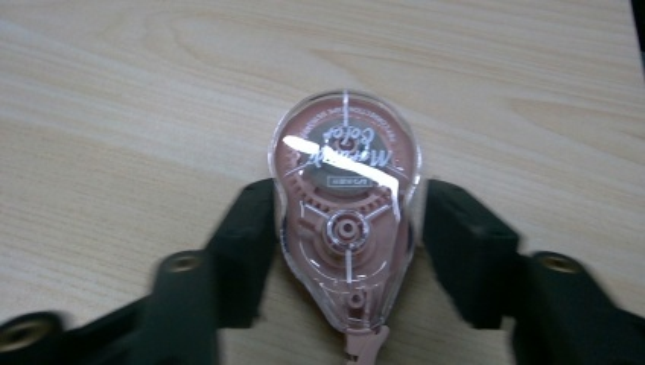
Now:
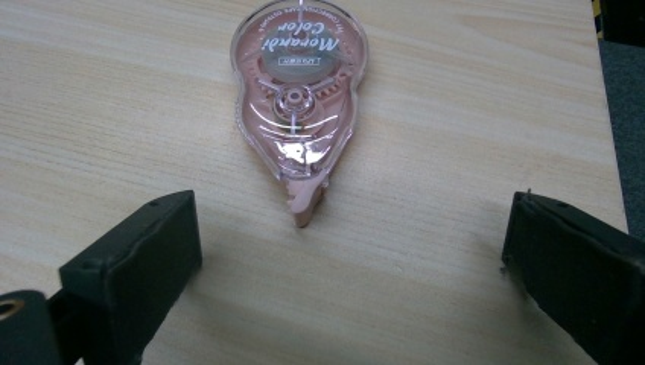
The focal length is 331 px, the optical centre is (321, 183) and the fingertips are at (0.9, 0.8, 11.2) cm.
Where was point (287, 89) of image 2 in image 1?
[339, 220]
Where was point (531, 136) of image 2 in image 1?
[595, 255]
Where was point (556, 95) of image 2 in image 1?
[617, 203]
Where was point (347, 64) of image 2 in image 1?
[401, 181]
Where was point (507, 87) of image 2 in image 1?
[564, 193]
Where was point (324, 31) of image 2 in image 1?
[374, 140]
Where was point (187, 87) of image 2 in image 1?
[220, 190]
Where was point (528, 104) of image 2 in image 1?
[588, 215]
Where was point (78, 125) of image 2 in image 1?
[103, 238]
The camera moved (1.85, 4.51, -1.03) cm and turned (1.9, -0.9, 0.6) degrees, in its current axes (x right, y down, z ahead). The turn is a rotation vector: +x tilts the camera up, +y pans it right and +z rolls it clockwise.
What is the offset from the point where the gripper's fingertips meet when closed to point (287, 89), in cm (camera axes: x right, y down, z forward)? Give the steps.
Match in image 1: (339, 220)
Lens distortion: small
Without the rotation = (339, 220) rotated by (-1.9, 0.9, -0.6) degrees = (345, 231)
Parallax in y = 231 - 89 = 142 px
Pixels from centre = 231 - 183 = 48 px
Depth = (focal length · move down - pixels from centre · move ahead) / parallax = (331 · 4.51 - 48 · (-1.03)) / 142 = (1492.81 - (-49.44)) / 142 = 1542.25 / 142 = 10.9 cm
Right of the camera = (x - centre x) · depth / focal length = (287 - 321) · 10.9 / 331 = -1.1 cm
Down from the camera = (y - centre y) · depth / focal length = (89 - 183) · 10.9 / 331 = -3.1 cm
From the fingertips = (right, down, depth) - fingertips = (-1.1, -3.1, 10.9) - (0.9, 0.8, 11.2) = (-2.0, -3.9, -0.3) cm
Between the fingers? no
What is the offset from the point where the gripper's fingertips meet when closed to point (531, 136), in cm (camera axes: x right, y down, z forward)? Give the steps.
Match in image 1: (595, 255)
Lens distortion: small
Without the rotation = (595, 255) rotated by (-1.9, 0.9, -0.6) degrees = (607, 265)
Parallax in y = 265 - 136 = 129 px
Pixels from centre = 265 - 183 = 82 px
Depth = (focal length · move down - pixels from centre · move ahead) / parallax = (331 · 4.51 - 82 · (-1.03)) / 129 = (1492.81 - (-84.46)) / 129 = 1577.27 / 129 = 12.2 cm
Right of the camera = (x - centre x) · depth / focal length = (531 - 321) · 12.2 / 331 = 7.7 cm
Down from the camera = (y - centre y) · depth / focal length = (136 - 183) · 12.2 / 331 = -1.7 cm
From the fingertips = (right, down, depth) - fingertips = (7.7, -1.7, 12.2) - (0.9, 0.8, 11.2) = (6.8, -2.5, 1.0) cm
Between the fingers? no
